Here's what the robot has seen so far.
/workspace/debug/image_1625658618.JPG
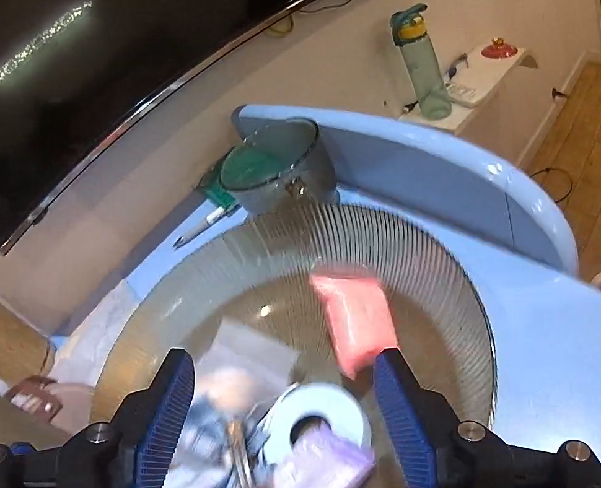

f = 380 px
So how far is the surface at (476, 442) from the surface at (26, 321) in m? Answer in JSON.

{"answer_m": 0.648}

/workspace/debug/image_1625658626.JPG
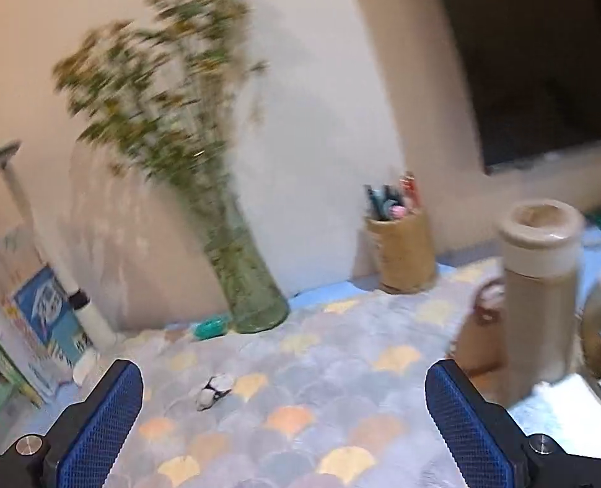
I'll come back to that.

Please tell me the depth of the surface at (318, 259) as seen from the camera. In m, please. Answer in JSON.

{"answer_m": 0.626}

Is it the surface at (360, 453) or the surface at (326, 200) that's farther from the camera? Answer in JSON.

{"answer": "surface at (326, 200)"}

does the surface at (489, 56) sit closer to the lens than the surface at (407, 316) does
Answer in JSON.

{"answer": true}

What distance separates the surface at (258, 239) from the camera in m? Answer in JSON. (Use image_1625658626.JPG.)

{"answer_m": 0.609}

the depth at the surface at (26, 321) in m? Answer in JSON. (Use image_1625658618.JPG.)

{"answer_m": 0.495}

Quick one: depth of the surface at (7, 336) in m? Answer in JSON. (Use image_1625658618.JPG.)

{"answer_m": 0.380}

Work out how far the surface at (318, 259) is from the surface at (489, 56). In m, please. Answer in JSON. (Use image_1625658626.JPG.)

{"answer_m": 0.408}

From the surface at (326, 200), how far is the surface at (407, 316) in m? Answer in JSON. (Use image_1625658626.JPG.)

{"answer_m": 0.213}

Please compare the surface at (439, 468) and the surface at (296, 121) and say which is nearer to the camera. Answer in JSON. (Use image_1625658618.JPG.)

{"answer": "surface at (439, 468)"}

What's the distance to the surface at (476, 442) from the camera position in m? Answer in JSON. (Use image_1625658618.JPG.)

{"answer_m": 0.073}

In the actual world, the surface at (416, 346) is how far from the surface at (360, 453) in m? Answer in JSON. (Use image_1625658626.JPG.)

{"answer_m": 0.159}

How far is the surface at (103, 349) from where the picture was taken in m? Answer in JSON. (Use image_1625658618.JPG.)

{"answer_m": 0.415}

